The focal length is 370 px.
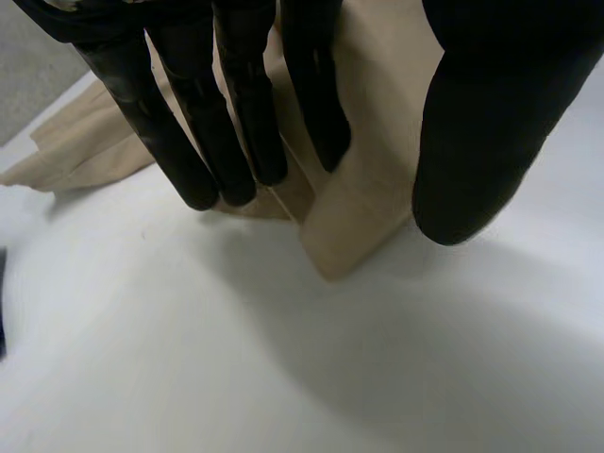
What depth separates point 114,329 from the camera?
20.0cm

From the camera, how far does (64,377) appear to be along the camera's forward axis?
0.193 m

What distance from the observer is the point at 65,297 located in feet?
0.743

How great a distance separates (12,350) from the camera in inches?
8.46

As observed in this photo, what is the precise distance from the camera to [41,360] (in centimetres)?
20.5

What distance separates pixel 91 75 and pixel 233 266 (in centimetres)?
58.0

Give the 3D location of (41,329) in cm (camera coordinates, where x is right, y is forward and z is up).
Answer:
(-15.6, 21.9, -6.0)

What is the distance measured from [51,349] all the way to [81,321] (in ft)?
0.070

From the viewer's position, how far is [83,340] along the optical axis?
0.663ft

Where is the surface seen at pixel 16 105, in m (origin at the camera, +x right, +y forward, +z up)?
(-0.444, 0.570, 0.193)

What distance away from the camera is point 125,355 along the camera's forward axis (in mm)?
189

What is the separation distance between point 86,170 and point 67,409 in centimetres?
20.0

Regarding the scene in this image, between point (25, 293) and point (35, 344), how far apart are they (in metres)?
0.050

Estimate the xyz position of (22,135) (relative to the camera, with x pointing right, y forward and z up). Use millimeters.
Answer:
(-435, 569, 146)

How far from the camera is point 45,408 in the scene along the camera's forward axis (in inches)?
7.25

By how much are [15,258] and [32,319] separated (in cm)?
7.3

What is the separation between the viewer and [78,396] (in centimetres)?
18.3

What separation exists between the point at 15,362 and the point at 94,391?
6.5cm
